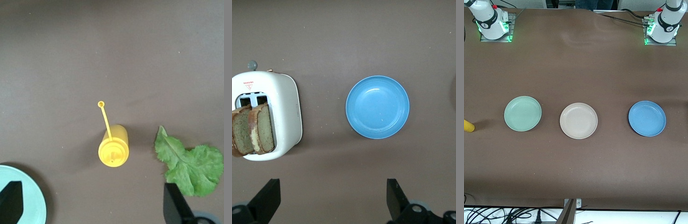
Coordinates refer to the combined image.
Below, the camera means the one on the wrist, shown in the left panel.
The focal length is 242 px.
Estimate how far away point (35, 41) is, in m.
0.513
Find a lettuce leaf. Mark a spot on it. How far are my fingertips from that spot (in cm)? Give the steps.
Where the fingertips would meet: at (95, 188), depth ≈ 16.4 cm
Lettuce leaf: at (190, 165), depth ≈ 49.4 cm
Ahead = object depth − fingertip depth = 49.4 − 16.4 = 33.0 cm
Right of the fingertips ≈ 17.4 cm
Down from the fingertips ≈ 7.5 cm
Distance = √(ahead² + right² + down²) = √(33.0² + 17.4² + 7.5²) = 38.1 cm
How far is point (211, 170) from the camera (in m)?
0.495
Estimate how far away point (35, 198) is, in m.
0.520
